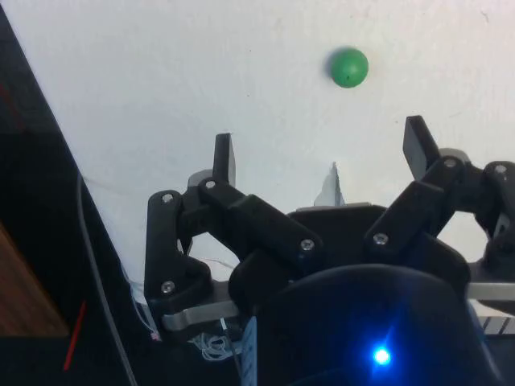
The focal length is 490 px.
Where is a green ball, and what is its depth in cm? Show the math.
Location: (348, 67)
Edge pixels: (346, 49), (351, 86)
Span in pixels = √((351 - 346)² + (86 - 49)²) = 37 px
Physical span ≈ 4.1 cm
Depth = focal length × physical span / span in pixels = 490 × 4.1 / 37 = 54.3 cm
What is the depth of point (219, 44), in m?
0.571
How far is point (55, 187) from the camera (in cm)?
147.8
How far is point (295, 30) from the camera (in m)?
0.556
